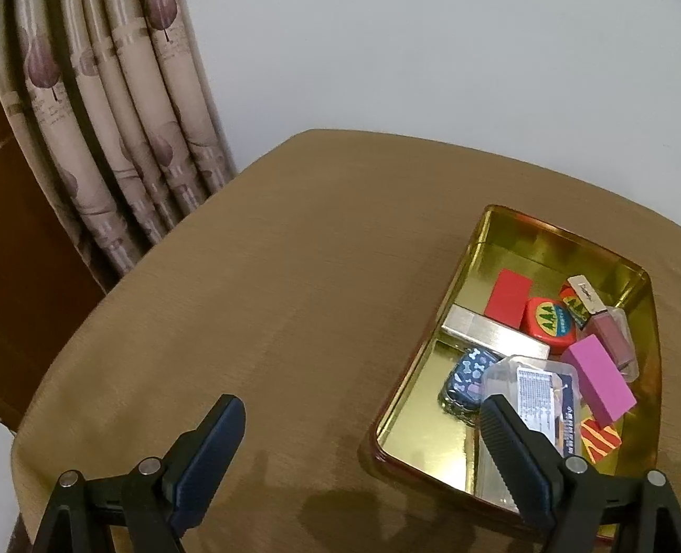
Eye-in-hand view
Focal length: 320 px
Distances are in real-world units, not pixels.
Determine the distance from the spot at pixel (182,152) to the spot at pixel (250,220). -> 46.7 cm
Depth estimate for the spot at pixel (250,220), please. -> 36.9 cm
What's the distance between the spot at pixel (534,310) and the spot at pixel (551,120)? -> 32.6 cm
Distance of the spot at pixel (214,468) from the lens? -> 7.3 cm
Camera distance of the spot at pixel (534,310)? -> 20.4 cm
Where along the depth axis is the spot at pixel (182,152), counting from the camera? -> 66.3 cm
